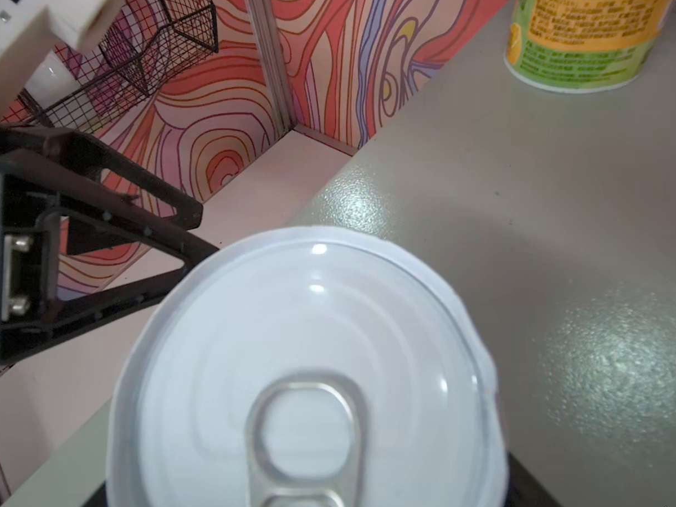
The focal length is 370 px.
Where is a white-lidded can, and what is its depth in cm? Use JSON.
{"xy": [306, 302], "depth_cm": 8.2}
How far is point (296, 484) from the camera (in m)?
0.063
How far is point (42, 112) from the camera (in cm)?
40.2
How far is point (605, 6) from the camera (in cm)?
17.9
